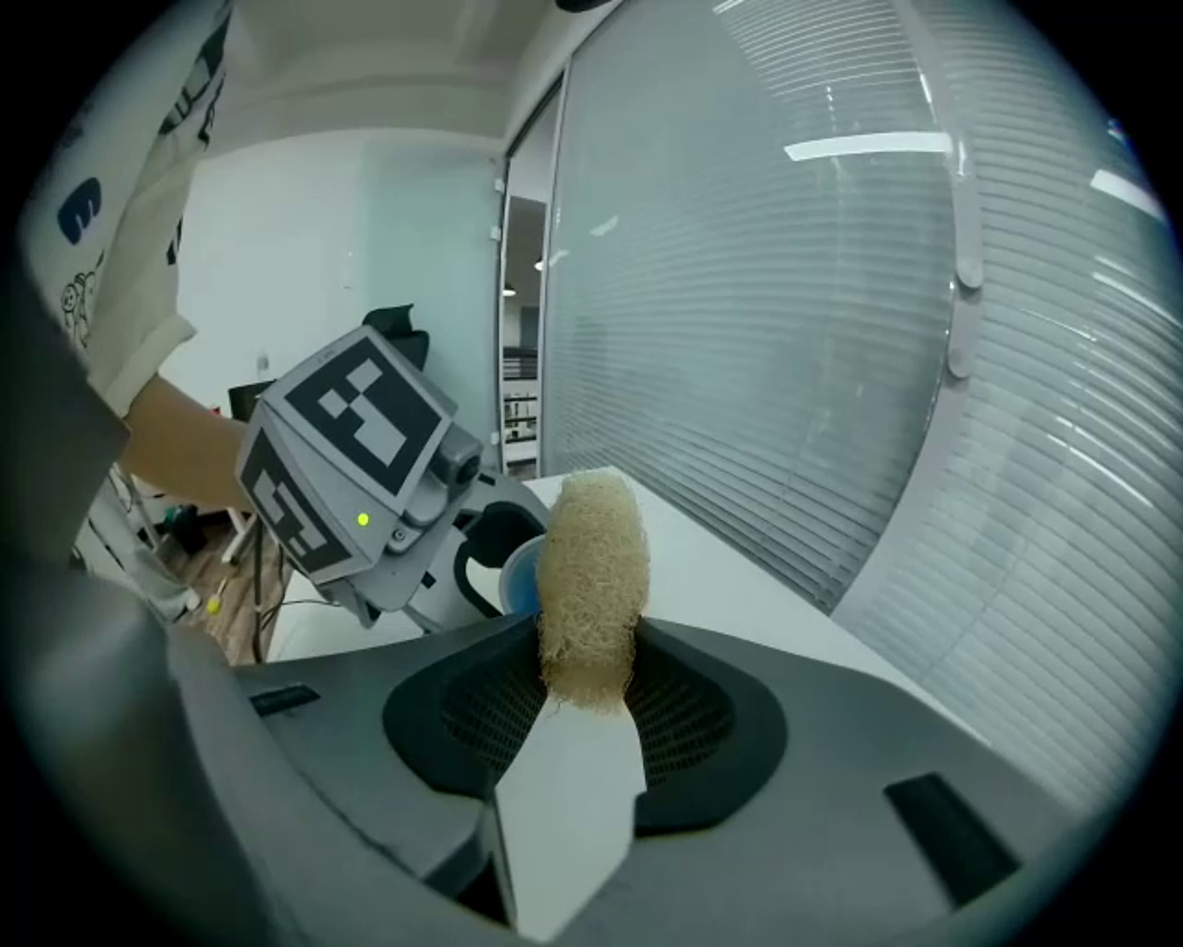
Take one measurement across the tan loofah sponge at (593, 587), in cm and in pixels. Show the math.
Actual span: about 4.0 cm
Opposite edges: (538, 587), (649, 587)
Apparent span = 649 - 538 = 111 px
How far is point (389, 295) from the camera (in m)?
1.169
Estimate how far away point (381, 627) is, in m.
0.218
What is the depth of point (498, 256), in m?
1.371
